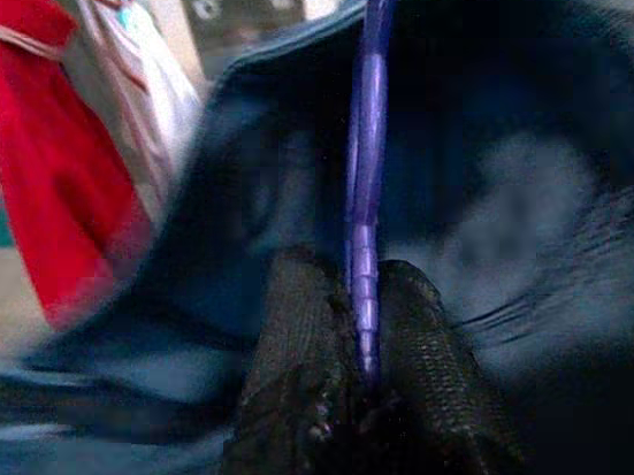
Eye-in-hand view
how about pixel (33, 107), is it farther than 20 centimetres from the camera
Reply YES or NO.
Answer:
YES
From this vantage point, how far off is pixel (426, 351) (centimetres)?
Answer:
6.3 centimetres
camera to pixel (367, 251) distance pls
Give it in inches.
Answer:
3.1 inches
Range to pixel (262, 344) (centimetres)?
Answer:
6.6 centimetres
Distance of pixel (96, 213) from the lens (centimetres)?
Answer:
36.9 centimetres
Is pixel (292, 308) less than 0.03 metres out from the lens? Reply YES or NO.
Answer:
NO
